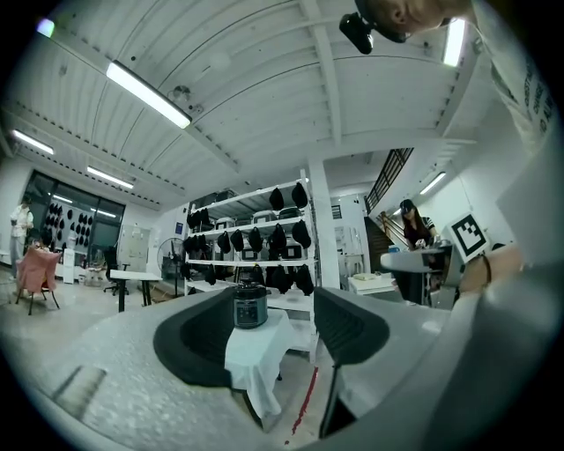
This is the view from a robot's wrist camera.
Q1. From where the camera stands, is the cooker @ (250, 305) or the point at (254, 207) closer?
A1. the cooker @ (250, 305)

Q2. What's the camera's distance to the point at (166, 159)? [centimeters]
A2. 206.5 centimeters

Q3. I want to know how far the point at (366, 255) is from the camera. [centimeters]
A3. 296.6 centimeters

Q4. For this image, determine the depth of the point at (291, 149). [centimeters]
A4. 220.3 centimeters

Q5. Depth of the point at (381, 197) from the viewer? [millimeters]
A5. 4412 millimeters

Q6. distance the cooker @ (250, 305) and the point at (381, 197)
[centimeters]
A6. 583.0 centimeters

